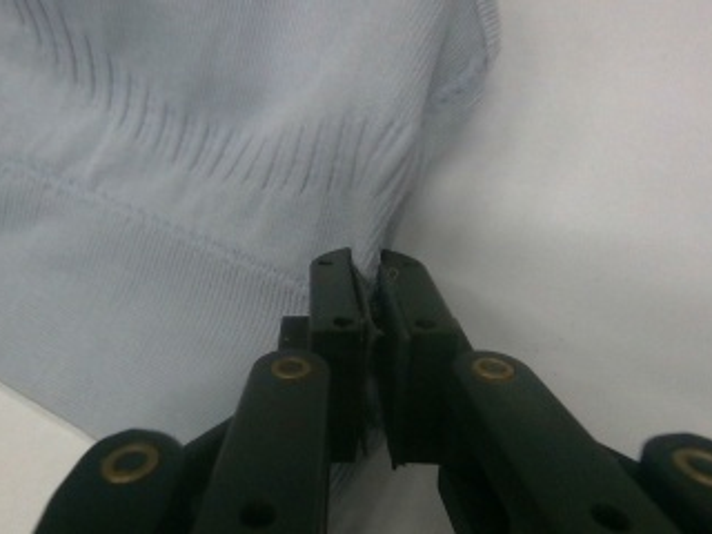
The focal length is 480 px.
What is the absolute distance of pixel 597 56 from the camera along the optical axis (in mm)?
158

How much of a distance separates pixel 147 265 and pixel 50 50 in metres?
0.094

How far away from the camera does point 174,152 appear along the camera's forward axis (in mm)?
145

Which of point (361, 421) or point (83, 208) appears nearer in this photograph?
point (361, 421)

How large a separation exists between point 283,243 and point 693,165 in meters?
0.115

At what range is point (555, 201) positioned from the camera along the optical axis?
0.139 metres

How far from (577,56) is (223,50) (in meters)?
0.112

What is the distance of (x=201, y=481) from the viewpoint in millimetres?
59

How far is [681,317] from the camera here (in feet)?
0.407

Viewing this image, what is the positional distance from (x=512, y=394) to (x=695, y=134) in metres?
0.122

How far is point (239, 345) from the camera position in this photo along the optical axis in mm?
120

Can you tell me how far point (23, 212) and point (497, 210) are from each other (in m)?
0.144

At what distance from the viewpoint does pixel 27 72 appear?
15.9cm

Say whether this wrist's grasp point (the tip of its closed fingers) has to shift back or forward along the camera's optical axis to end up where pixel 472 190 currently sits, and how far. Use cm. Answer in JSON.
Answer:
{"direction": "forward", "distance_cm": 2.9}

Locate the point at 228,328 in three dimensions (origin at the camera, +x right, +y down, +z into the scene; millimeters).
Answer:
(-33, 16, 122)

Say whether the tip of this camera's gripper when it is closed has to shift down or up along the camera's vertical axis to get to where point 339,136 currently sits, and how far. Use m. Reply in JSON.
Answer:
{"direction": "up", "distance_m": 0.043}

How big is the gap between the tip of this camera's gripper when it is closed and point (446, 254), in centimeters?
3.6

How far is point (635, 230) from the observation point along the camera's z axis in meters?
0.134

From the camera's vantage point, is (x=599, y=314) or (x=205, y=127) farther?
(x=205, y=127)

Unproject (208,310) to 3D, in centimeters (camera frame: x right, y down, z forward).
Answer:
(-3.9, 1.1, 12.4)

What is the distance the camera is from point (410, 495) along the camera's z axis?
0.364 feet

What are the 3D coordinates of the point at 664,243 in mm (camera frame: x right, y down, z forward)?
(79, -6, 132)

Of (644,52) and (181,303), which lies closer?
(181,303)

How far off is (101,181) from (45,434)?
0.077m

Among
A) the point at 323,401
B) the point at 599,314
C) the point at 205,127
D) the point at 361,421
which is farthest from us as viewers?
the point at 205,127

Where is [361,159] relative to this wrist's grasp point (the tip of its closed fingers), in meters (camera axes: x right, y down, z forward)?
(0.002, -0.036, 0.011)

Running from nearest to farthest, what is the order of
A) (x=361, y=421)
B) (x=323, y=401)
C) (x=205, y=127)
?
1. (x=323, y=401)
2. (x=361, y=421)
3. (x=205, y=127)
